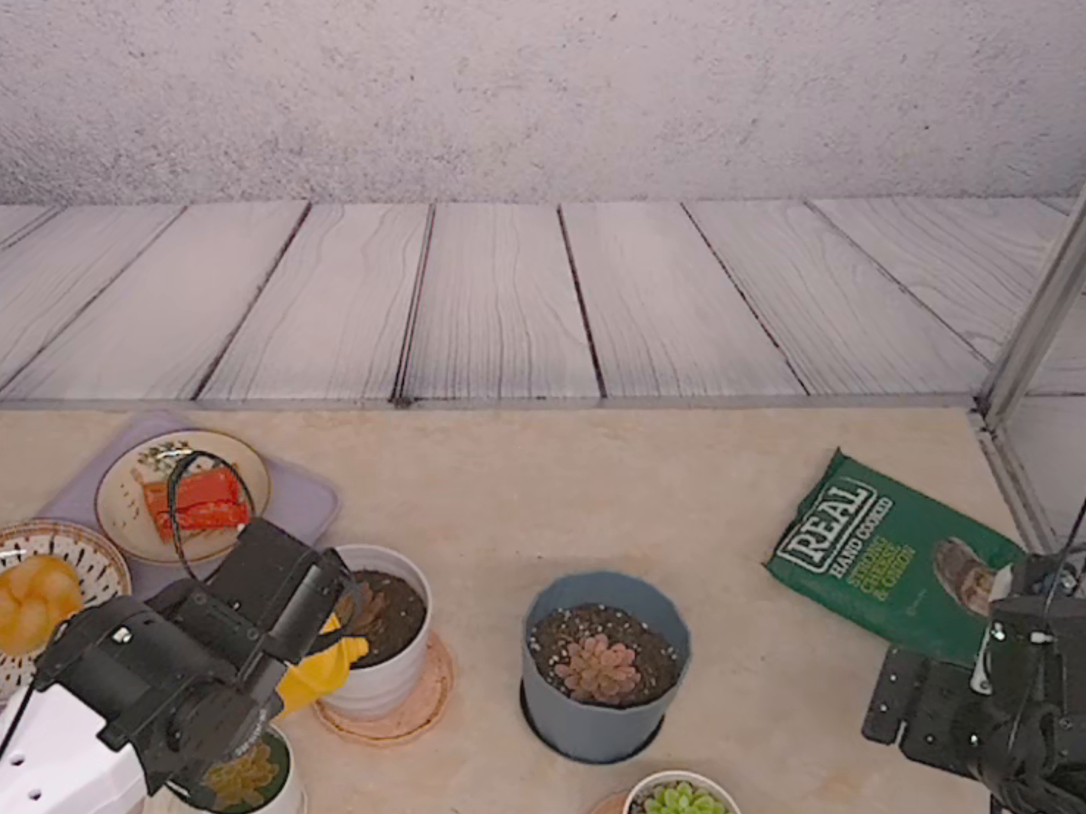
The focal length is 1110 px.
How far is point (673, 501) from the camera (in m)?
1.150
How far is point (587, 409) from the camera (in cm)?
125.1
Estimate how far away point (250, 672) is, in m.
0.578
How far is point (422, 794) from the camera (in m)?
0.938
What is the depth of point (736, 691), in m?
1.005
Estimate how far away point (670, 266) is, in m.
1.132
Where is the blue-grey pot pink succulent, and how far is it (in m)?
(606, 660), 0.898 m
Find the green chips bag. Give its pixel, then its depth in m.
(917, 564), 1.054 m
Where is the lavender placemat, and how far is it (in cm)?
(301, 507), 114.7 cm
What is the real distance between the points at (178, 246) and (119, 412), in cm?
21.7
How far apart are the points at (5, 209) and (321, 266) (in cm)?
31.1
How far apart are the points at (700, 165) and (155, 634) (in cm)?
75.1
